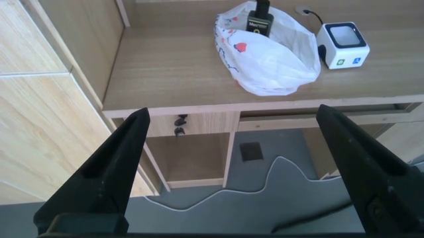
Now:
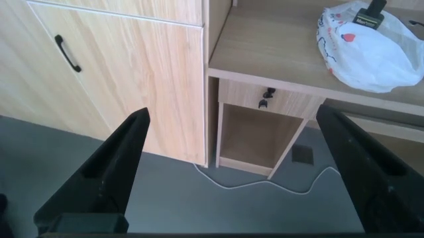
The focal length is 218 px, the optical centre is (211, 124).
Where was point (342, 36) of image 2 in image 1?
[234, 46]
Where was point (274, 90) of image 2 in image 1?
[186, 115]
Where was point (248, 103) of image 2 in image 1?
[166, 133]
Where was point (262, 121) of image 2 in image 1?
hidden
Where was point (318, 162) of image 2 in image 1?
[268, 155]
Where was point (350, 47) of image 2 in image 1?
[244, 57]
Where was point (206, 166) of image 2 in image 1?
[157, 194]
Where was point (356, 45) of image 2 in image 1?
[249, 54]
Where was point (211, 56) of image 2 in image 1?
[105, 95]
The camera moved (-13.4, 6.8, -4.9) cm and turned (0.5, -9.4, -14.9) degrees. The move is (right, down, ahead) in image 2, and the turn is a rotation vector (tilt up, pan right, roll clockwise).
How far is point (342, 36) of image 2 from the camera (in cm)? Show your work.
In image 1: (234, 46)
Lens distortion: small
With the camera's turn undone = (234, 46) rotated by (-0.5, 9.4, 14.9) degrees = (291, 59)
Parallax in x = 291 − 342 = -51 px
Pixels from centre = 291 − 211 = 80 px
Depth = (focal length × move right − pixels from centre × move ahead) / parallax = (218 × (-13.4) − 80 × (-4.9)) / (-51) = (-2921.2 − (-392)) / (-51) = -2529.2 / (-51) = 49.6 cm
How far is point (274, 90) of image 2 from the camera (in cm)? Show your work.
In image 1: (186, 115)
Lens distortion: small
With the camera's turn undone = (186, 115) rotated by (-0.5, 9.4, 14.9) degrees = (224, 115)
Parallax in x = 224 − 274 = -50 px
Pixels from centre = 224 − 211 = 13 px
Depth = (focal length × move right − pixels from centre × move ahead) / parallax = (218 × (-13.4) − 13 × (-4.9)) / (-50) = (-2921.2 − (-63.7)) / (-50) = -2857.5 / (-50) = 57.1 cm
